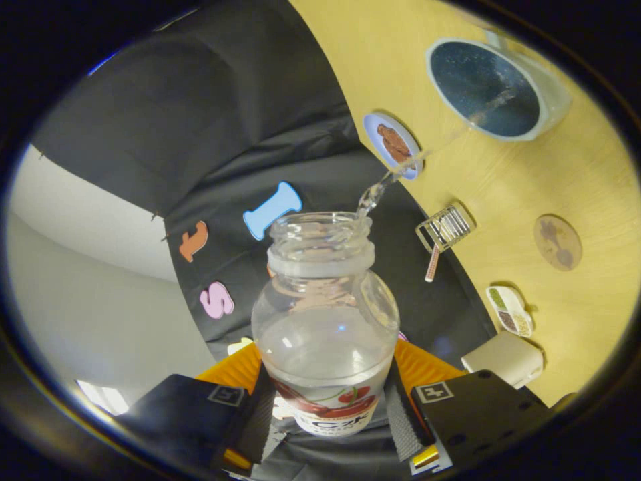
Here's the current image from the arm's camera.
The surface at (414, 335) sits 65.6 centimetres from the camera.
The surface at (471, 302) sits 61.5 centimetres from the camera.
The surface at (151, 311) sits 150.6 centimetres from the camera.
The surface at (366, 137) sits 64.8 centimetres from the camera.
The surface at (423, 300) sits 67.1 centimetres from the camera.
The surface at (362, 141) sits 71.5 centimetres from the camera.
